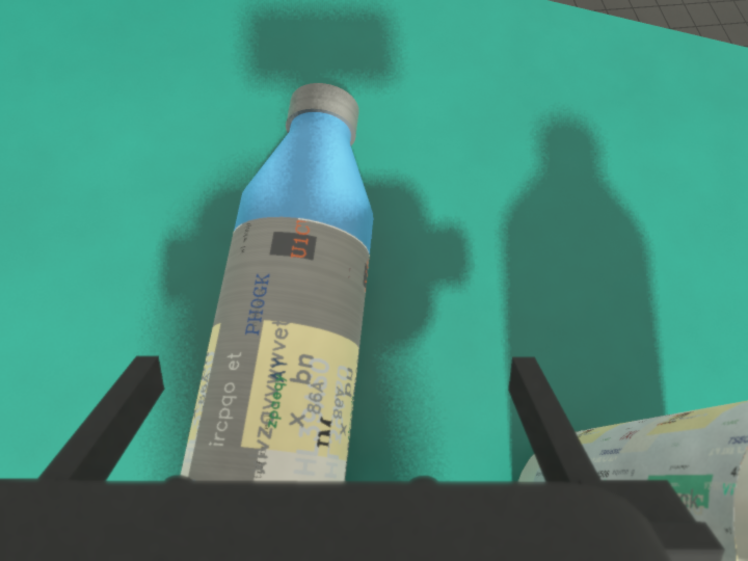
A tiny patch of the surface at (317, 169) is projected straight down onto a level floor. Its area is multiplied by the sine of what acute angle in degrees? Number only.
67
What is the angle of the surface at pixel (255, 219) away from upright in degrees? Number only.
52
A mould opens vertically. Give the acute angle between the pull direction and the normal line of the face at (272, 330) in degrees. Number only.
7
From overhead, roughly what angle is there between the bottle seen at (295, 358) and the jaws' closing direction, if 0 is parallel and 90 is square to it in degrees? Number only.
84
